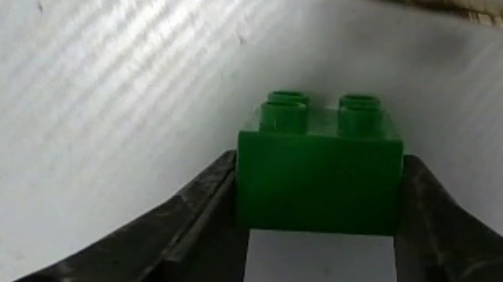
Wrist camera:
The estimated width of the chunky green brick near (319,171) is 3.1 centimetres.
